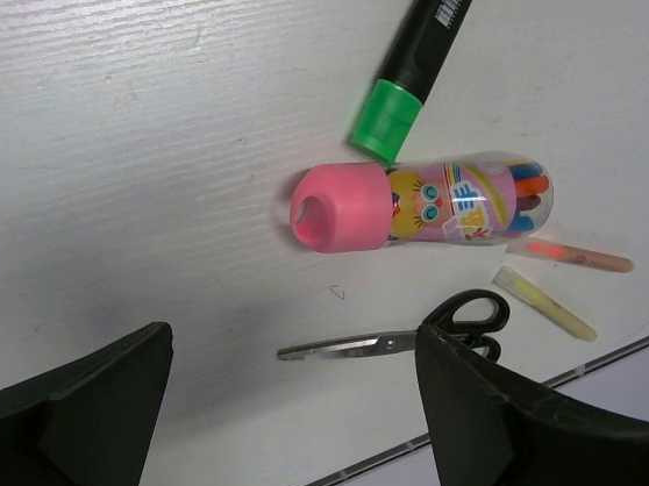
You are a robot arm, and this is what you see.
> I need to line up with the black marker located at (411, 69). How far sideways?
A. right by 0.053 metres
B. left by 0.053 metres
A
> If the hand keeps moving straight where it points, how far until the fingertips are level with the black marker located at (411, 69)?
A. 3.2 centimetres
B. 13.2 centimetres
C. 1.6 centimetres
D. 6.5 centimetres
B
